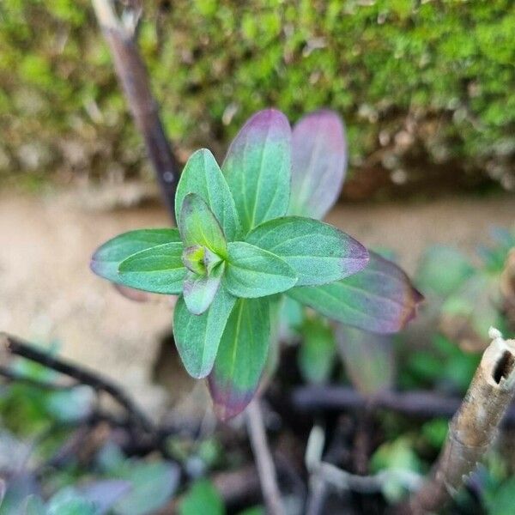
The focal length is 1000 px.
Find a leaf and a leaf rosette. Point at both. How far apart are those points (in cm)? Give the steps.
Leaf: at (366, 297), depth ≈ 19.2 cm
Leaf rosette: at (258, 253), depth ≈ 16.9 cm
Offset across the image ≈ 2.2 cm
Depth offset = 19.2 − 16.9 = 2.3 cm
Distance = √(offset across the image² + depth offset²) = √(2.2² + 2.3²) = 3.2 cm
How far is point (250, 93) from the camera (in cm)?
24.7
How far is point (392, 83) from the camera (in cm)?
24.0
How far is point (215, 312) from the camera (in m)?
0.172
